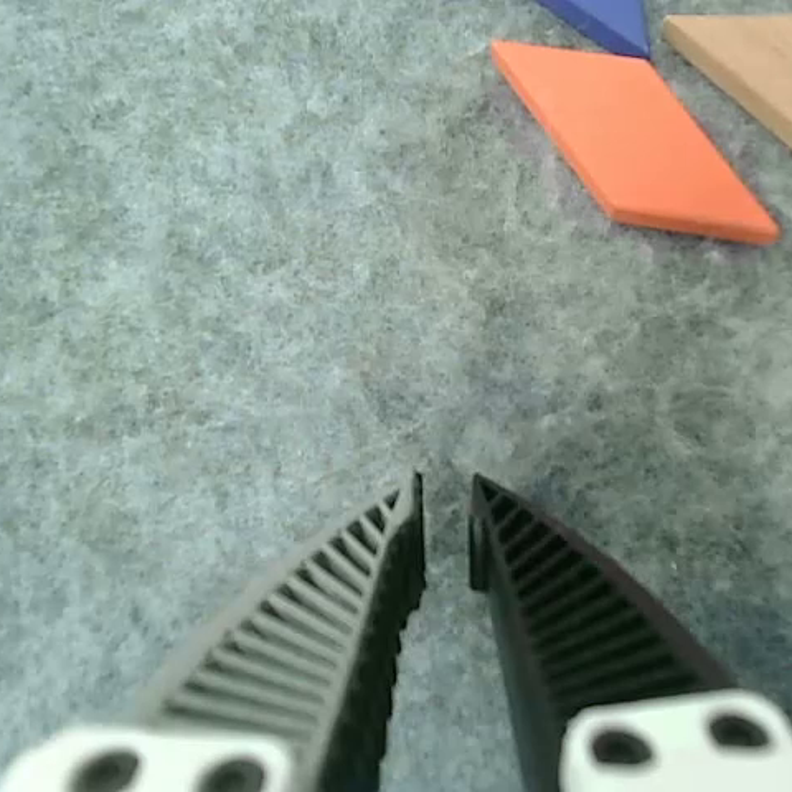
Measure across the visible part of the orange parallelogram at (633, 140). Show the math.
Physical span ≈ 2.6 cm
Edges: (583, 181), (680, 104)
Span in pixels = √((680 − 583)² + (181 − 104)²) = 124 px
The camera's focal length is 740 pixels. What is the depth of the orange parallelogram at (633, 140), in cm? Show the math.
Distance = focal length × physical span / span in pixels = 740 × 2.6 / 124 = 15.5 cm
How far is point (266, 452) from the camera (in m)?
0.150
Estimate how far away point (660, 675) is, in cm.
8.4
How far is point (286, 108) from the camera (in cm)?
16.8
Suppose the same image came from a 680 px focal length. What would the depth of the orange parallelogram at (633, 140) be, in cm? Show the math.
Distance = focal length × physical span / span in pixels = 680 × 2.6 / 124 = 14.3 cm
